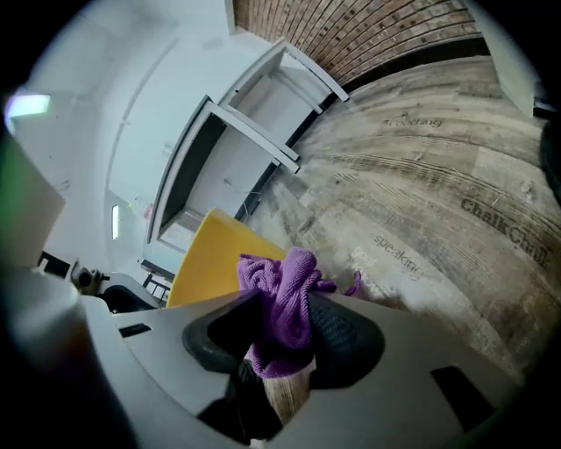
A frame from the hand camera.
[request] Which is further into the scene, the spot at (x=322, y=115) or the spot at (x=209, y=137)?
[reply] spot at (x=322, y=115)
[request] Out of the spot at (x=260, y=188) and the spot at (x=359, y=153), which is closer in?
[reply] spot at (x=359, y=153)
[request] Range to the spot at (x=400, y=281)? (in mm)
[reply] 176
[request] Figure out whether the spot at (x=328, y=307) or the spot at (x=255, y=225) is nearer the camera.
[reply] spot at (x=328, y=307)
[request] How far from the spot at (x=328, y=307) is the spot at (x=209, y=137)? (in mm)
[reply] 1318
